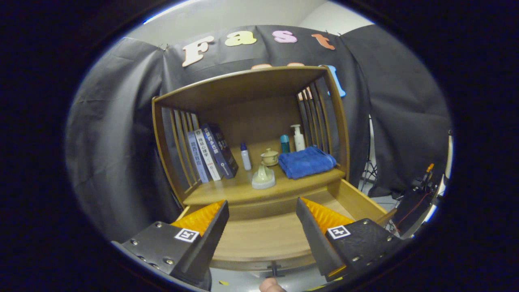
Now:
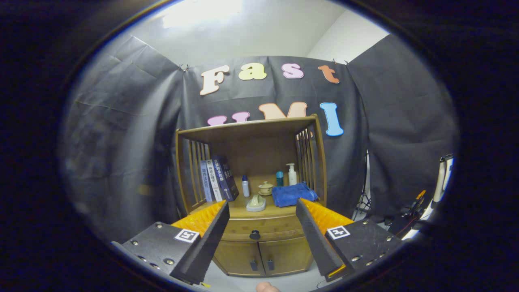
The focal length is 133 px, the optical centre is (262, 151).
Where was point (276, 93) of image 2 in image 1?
[269, 55]
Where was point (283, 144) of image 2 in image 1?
[283, 105]
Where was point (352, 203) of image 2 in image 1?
[360, 171]
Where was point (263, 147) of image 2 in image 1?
[261, 111]
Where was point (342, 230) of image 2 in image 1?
on the gripper
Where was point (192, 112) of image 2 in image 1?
[175, 84]
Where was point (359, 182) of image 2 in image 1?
[364, 148]
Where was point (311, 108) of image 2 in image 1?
hidden
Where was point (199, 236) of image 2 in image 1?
on the gripper
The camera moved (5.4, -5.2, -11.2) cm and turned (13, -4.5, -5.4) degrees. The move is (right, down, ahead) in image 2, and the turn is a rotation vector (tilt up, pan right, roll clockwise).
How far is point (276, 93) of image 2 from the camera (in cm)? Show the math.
Same point in image 1: (269, 55)
Lens distortion: too large to triangulate
Estimated depth ≈ 85.4 cm
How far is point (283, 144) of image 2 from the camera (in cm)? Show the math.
Same point in image 1: (283, 105)
Lens distortion: too large to triangulate
Estimated depth ≈ 78.7 cm
